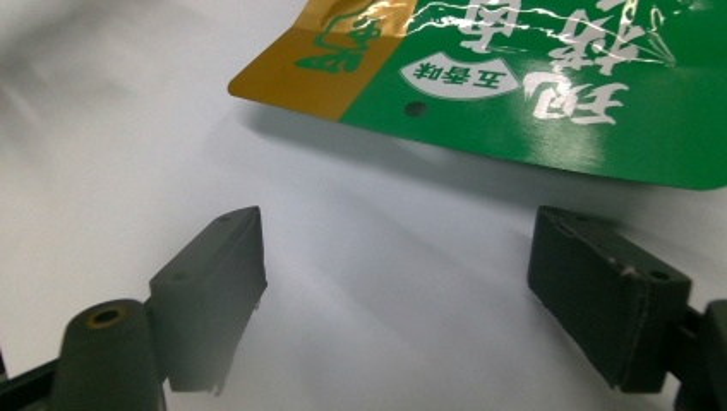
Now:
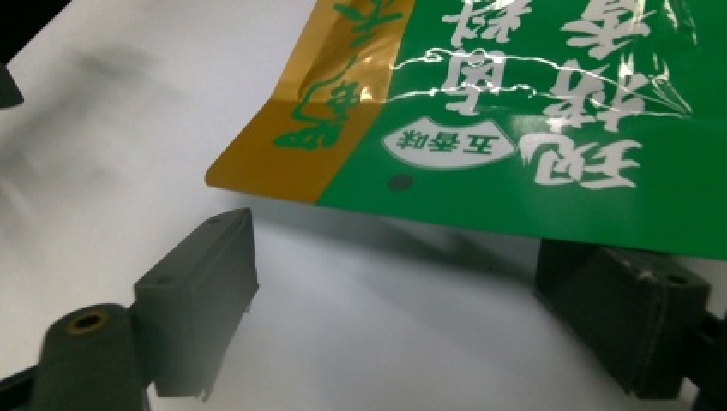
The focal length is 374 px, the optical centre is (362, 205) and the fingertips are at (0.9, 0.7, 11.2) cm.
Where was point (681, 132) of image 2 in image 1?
[663, 78]
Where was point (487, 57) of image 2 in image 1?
[503, 0]
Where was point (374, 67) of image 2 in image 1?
[396, 6]
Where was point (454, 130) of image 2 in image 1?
[467, 65]
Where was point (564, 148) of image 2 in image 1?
[562, 87]
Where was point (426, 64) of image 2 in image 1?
[446, 6]
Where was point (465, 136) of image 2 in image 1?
[476, 71]
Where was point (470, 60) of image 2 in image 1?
[487, 5]
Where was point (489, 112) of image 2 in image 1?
[500, 51]
